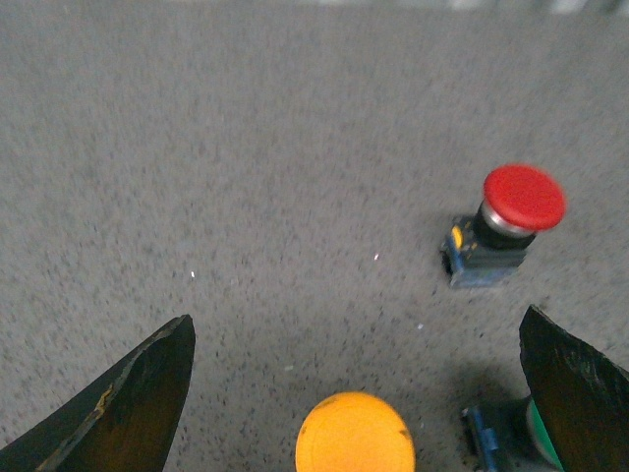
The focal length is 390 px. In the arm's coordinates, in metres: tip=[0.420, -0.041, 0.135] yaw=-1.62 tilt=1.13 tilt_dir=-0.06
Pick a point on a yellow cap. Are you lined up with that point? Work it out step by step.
Yellow cap: pixel (352, 433)
Going straight down, the gripper lands at: (320, 415)
Gap right in the picture ~ 0.006 m
Gap up in the picture ~ -0.019 m
Picture right, in the arm's axes = (cos(yaw), sin(yaw)) = (cos(-1.62), sin(-1.62)) = (-0.049, -0.999)
Picture up, in the arm's axes = (-sin(yaw), cos(yaw)) = (0.999, -0.049)
Move = gap right * picture right + gap up * picture up = 0.006 * (-0.049, -0.999) + (-0.019) * (0.999, -0.049) = (-0.019, -0.005) m
Target = tip + move = (0.420, -0.041) + (-0.019, -0.005) = (0.401, -0.046) m
Length of the move = sqrt((-0.019)**2 + (-0.005)**2) = 0.01965 m
Lined up (within 0.02 m)? 0.01965 < 0.02, so yes
